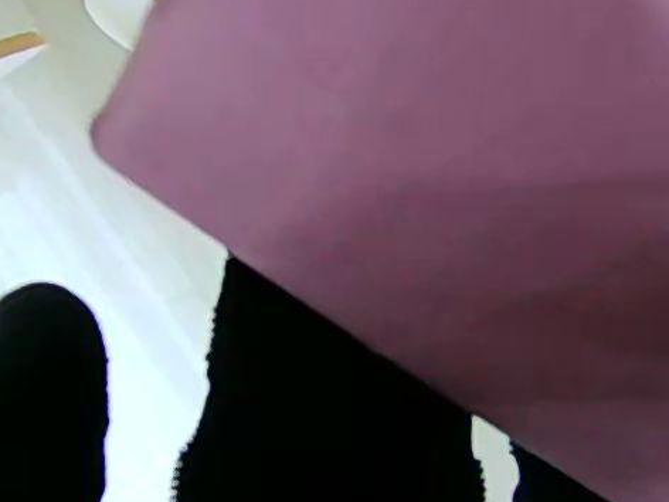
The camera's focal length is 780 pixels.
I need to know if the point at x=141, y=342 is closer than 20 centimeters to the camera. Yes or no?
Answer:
no
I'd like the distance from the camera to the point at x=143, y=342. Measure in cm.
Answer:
About 39.5 centimeters.
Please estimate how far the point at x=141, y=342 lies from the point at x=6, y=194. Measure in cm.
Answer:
9.3 centimeters
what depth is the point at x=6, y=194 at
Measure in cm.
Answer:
I'd say 38.0 centimeters.
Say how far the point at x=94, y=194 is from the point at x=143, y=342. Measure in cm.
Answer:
Looks like 7.7 centimeters.
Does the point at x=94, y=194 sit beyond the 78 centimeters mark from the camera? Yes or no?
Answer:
no
